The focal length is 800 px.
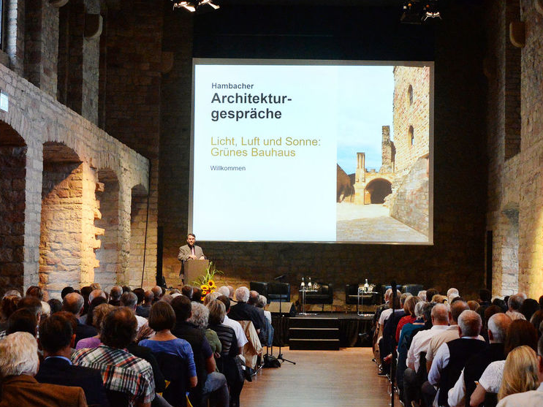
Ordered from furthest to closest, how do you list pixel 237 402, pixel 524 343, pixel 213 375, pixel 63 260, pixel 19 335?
pixel 63 260, pixel 237 402, pixel 213 375, pixel 524 343, pixel 19 335

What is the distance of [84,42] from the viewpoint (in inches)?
541

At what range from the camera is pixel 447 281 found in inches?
641

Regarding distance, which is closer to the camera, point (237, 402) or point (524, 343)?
point (524, 343)

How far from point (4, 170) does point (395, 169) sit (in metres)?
8.80

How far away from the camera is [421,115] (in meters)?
16.3

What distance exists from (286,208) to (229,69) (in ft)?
10.1

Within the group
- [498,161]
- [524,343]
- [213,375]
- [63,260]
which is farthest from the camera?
[498,161]

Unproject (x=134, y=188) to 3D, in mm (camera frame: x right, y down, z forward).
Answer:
(-2723, -290, 15971)

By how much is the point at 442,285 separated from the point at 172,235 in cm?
564

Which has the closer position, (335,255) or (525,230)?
(525,230)

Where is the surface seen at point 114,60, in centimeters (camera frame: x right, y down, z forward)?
(-318, -290, 1630)

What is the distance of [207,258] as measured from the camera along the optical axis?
54.2 ft

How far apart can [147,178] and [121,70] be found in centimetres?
228

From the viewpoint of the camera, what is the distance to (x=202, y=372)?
566cm

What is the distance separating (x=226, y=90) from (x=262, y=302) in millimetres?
6102

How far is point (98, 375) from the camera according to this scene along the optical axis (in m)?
3.40

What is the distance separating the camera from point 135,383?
3800 millimetres

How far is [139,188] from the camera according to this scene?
15825 millimetres

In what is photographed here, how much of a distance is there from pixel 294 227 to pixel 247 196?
1129mm

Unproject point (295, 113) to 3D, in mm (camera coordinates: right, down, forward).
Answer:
(482, -1788, 15868)

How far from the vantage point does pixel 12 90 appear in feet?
29.1

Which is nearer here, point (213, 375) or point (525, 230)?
point (213, 375)
